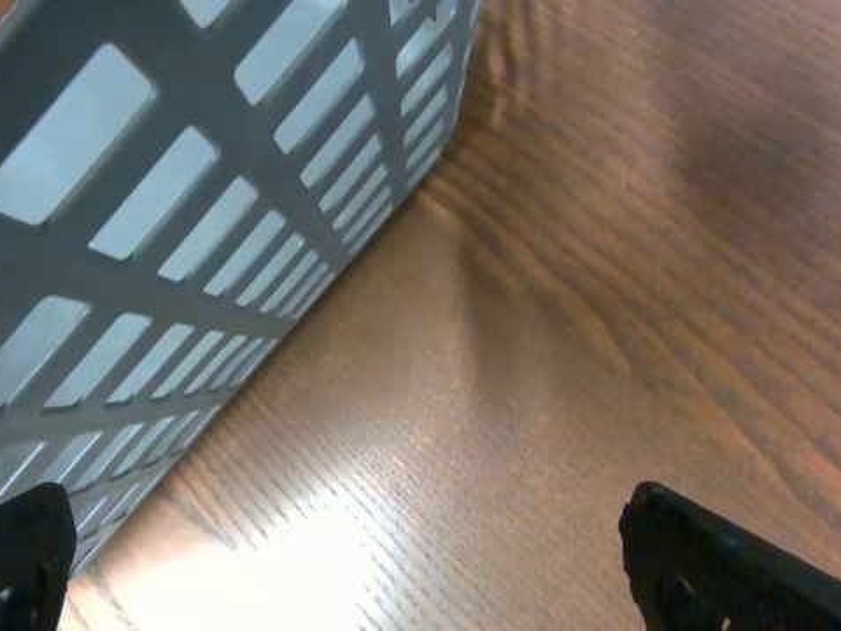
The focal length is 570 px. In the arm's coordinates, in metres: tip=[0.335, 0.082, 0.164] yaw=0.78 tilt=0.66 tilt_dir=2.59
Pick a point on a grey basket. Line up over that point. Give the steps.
Grey basket: pixel (83, 202)
Where the gripper would land: (405, 457)
Gap right in the picture ≈ -0.032 m
Gap up in the picture ≈ 0.046 m
Picture right, in the arm's axes = (cos(yaw), sin(yaw)) = (cos(0.78), sin(0.78)) = (0.711, 0.703)
Picture up, in the arm's axes = (-sin(yaw), cos(yaw)) = (-0.703, 0.711)
Move = gap right * picture right + gap up * picture up = -0.032 * (0.711, 0.703) + 0.046 * (-0.703, 0.711) = (-0.055, 0.010) m
Goal = tip + move = (0.335, 0.082) + (-0.055, 0.010) = (0.280, 0.092) m
Length of the move = sqrt((-0.055)^2 + 0.010^2) = 0.056 m
Lined up before moving (within 0.02 m)? 0.056 >= 0.02, so no
